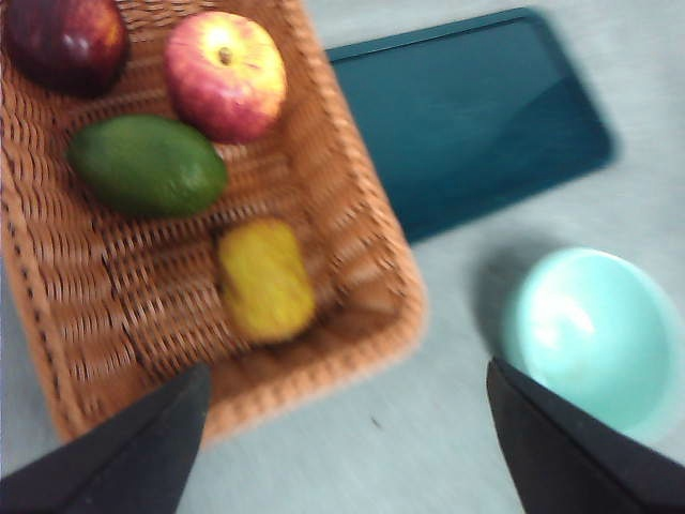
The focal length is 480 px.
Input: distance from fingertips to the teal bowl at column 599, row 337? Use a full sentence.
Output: The gap from the gripper tips to the teal bowl at column 599, row 337 is around 321 mm.
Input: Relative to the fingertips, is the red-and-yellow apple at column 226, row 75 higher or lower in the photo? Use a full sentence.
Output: In the photo, the red-and-yellow apple at column 226, row 75 appears higher than the fingertips.
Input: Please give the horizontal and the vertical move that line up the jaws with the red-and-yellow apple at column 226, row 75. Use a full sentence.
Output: Lining up the fingers on the red-and-yellow apple at column 226, row 75 means moving them 69 mm to the left and 71 mm up.
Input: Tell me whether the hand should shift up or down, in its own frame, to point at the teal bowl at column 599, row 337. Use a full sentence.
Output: In the gripper's frame, the vertical direction toward the teal bowl at column 599, row 337 is down.
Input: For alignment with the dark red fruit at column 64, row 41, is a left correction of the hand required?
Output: yep
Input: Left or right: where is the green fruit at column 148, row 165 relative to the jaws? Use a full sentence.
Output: The side of the gripper that the green fruit at column 148, row 165 is on is the left.
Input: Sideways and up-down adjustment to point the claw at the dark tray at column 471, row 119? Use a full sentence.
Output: The end effector points straight at the dark tray at column 471, row 119 after shifting 97 mm to the right and 38 mm up.
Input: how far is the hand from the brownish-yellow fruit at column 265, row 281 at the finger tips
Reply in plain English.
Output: Distance from the fingertips to the brownish-yellow fruit at column 265, row 281: 158 mm.
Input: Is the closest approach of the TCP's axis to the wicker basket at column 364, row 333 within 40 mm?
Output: nope
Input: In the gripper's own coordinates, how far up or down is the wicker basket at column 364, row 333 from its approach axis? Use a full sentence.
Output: The TCP, moving up or down in the gripper's own frame to center on the wicker basket at column 364, row 333, needs to go 66 mm down.
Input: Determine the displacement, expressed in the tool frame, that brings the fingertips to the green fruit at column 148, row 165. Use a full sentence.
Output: Using the gripper's own axes, the move from the fingertips to the green fruit at column 148, row 165 is 110 mm to the left, 25 mm up and 159 mm forward.
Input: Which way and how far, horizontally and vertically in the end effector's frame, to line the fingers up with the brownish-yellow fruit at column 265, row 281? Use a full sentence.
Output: The in-plane displacement from the gripper axis to the brownish-yellow fruit at column 265, row 281 amounts to 49 mm to the left and 37 mm down.
